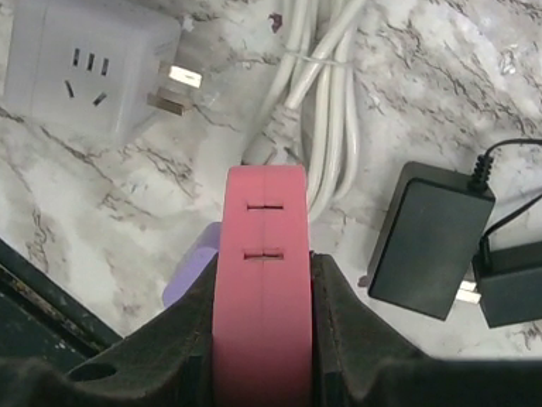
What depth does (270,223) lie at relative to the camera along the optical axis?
10.5 centimetres

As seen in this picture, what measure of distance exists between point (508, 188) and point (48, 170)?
0.256 metres

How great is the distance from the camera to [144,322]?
0.097 meters

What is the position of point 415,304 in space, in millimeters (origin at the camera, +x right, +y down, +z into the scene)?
(76, 53, 289)

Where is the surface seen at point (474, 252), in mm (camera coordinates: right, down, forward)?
(102, 24, 272)

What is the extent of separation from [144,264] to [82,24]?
0.153 m

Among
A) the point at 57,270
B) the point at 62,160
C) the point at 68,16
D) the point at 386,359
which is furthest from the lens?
the point at 57,270

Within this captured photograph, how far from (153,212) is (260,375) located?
0.797ft

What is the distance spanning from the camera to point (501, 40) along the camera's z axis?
0.862 ft

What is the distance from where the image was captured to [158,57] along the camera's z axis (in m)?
0.250

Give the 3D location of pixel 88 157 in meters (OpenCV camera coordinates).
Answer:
(-0.102, -0.026, 0.315)

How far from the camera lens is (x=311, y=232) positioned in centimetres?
31.4

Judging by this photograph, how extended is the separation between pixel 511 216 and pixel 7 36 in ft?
0.933

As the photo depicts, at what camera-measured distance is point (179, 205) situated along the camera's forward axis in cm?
31.9

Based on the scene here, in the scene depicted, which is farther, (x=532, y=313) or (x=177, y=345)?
(x=532, y=313)

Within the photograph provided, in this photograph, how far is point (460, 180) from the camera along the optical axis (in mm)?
278

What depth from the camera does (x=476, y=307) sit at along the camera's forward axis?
319 millimetres

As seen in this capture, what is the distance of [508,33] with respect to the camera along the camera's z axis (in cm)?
26.1

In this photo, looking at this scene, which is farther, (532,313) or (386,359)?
(532,313)

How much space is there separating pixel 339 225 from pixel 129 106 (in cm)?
13.3

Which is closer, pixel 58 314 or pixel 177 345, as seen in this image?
pixel 177 345

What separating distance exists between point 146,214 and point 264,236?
0.763 feet

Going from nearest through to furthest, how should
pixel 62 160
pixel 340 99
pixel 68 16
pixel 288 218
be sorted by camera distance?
pixel 288 218, pixel 68 16, pixel 340 99, pixel 62 160
